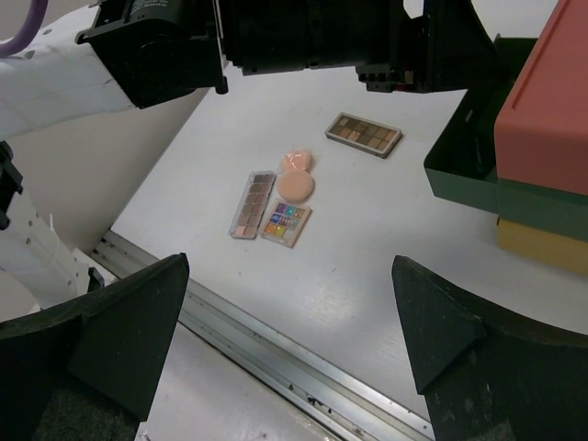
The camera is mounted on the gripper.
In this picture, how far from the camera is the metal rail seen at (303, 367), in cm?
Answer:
Approx. 45.5 cm.
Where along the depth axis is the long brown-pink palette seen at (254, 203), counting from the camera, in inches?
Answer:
Approx. 24.8 in.
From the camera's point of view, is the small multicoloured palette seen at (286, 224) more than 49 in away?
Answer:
No.
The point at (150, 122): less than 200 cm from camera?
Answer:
Yes.
